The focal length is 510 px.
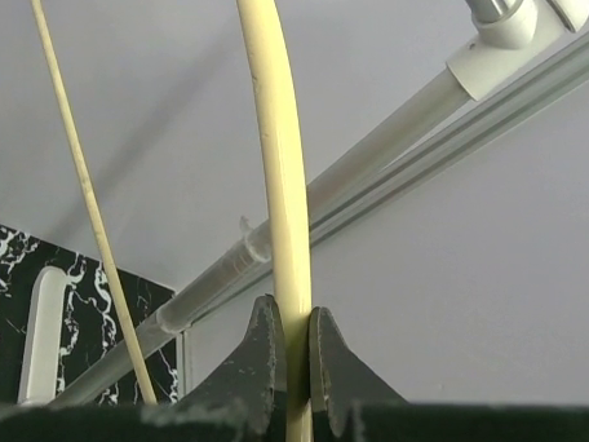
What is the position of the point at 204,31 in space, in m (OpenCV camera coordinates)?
(-0.080, -0.169, 0.464)

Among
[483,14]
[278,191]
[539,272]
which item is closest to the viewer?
[278,191]

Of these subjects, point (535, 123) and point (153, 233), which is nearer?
point (535, 123)

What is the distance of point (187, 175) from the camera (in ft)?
1.953

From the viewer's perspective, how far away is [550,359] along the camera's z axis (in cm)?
44.4

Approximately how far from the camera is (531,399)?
44.1cm

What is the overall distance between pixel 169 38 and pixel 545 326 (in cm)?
43.4

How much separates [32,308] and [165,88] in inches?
11.59

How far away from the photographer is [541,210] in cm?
50.5

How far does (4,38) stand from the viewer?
1.450 ft

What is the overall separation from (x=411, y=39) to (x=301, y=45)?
109 millimetres

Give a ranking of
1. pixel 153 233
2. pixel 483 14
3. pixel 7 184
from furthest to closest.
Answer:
pixel 153 233 → pixel 7 184 → pixel 483 14

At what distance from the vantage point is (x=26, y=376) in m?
0.518

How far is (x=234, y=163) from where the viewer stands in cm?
59.1

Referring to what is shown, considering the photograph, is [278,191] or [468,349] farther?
[468,349]

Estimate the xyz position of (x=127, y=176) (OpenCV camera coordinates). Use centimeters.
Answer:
(-19.0, -5.0, 58.3)

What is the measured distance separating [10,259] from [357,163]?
0.489 metres

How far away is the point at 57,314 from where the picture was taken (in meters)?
0.578

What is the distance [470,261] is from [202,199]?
32.4cm

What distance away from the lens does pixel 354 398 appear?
0.257 ft

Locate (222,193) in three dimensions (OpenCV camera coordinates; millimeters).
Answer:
(-88, -34, 627)

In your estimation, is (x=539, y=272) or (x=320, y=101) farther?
(x=320, y=101)

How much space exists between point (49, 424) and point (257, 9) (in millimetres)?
137
